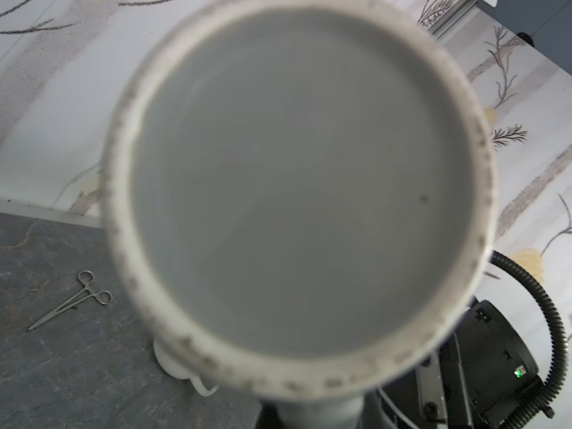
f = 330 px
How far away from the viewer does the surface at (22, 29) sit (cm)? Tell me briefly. From where the picture was taken, the surface at (22, 29) is about 39.9 cm away.
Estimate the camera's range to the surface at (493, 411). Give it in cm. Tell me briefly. The distance from the camera to the surface at (493, 411) is 22.7 cm.
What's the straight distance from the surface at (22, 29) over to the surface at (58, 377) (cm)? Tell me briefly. The surface at (22, 29) and the surface at (58, 377) are 37.2 cm apart.
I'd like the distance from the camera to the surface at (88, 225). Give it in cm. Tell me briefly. The distance between the lens and the surface at (88, 225) is 62.9 cm.
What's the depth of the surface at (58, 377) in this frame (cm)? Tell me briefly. Seen from the camera, the surface at (58, 377) lies at a depth of 42.5 cm.
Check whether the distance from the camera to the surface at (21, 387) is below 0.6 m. yes
